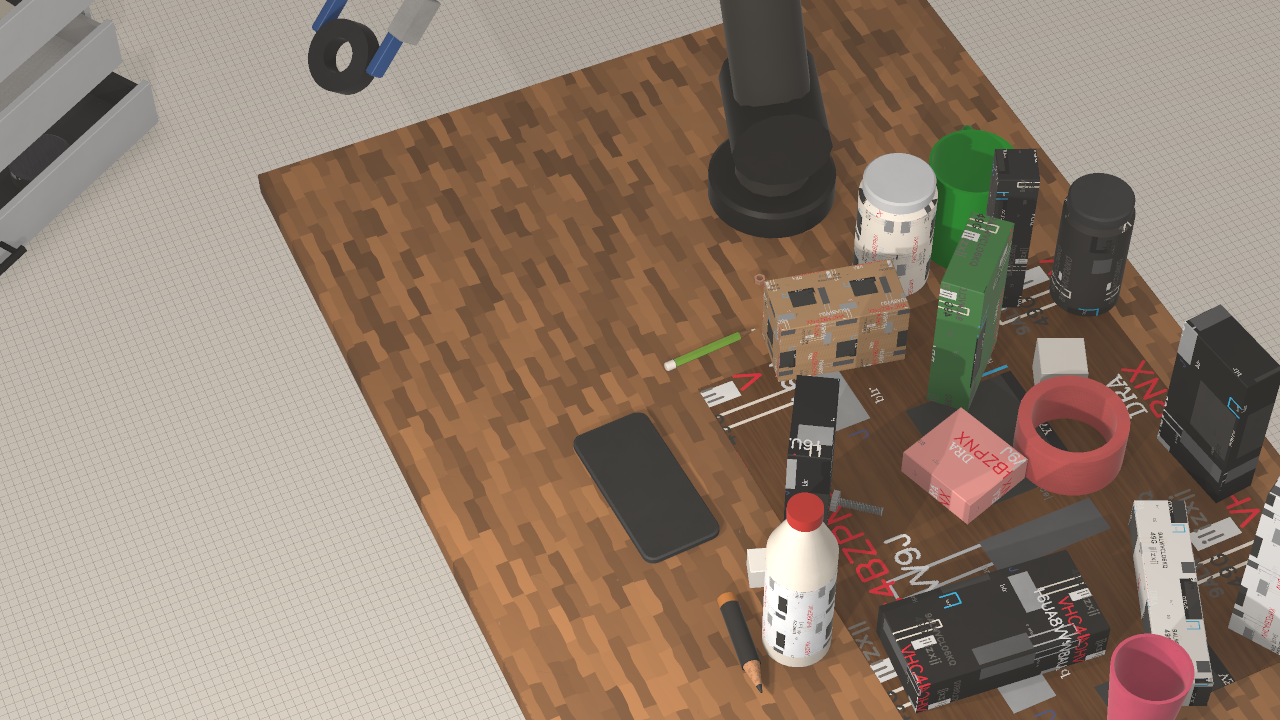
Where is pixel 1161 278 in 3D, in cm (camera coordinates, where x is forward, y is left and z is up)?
(334.9, -67.0, 10.5)

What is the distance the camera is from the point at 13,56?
3203 millimetres

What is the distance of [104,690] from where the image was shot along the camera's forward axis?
9.737 ft

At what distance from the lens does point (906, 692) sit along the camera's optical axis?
2200mm

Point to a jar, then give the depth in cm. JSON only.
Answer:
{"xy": [897, 217], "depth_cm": 239.2}

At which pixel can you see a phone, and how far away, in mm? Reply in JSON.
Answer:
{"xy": [646, 487], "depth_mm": 2333}

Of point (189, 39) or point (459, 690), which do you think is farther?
point (189, 39)

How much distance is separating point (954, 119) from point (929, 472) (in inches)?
18.59

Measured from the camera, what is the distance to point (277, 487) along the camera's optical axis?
3148 mm

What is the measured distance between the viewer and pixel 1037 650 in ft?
7.154

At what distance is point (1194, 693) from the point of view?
2176 mm

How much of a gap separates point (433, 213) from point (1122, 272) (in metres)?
0.667

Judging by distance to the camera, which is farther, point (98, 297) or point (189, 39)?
point (189, 39)

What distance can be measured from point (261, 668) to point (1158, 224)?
1302 millimetres

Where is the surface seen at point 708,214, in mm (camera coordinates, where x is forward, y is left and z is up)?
(2554, -67, 142)

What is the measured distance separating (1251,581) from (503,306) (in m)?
0.746

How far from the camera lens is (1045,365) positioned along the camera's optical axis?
237.3 centimetres

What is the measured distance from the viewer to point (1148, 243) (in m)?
3.387

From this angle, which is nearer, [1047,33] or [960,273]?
[960,273]
